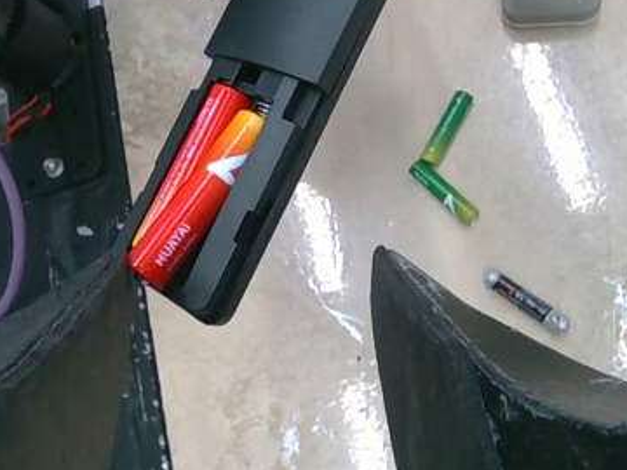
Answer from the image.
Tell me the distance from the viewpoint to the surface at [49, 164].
0.436 m

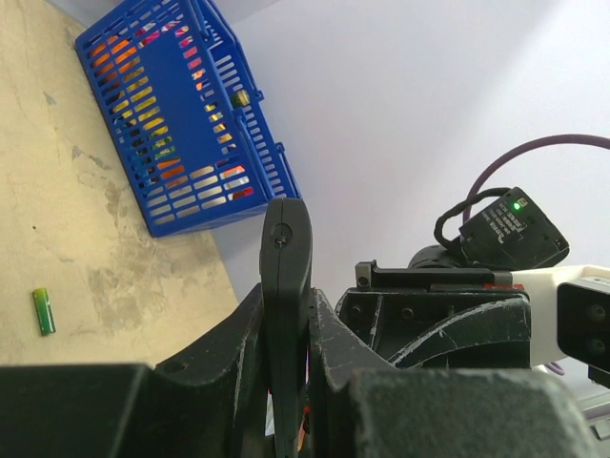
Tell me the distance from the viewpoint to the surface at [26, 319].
0.326 m

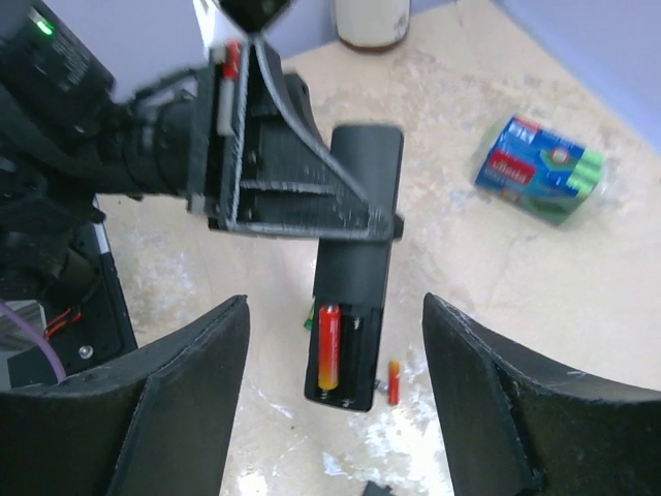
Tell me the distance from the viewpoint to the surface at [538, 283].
0.466 m

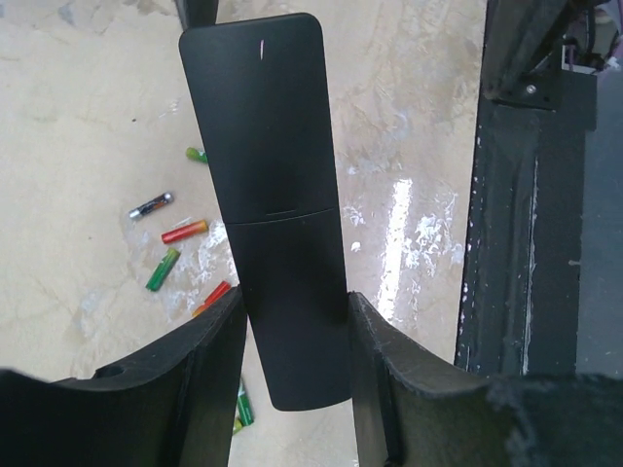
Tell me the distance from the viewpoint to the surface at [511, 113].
0.399 m

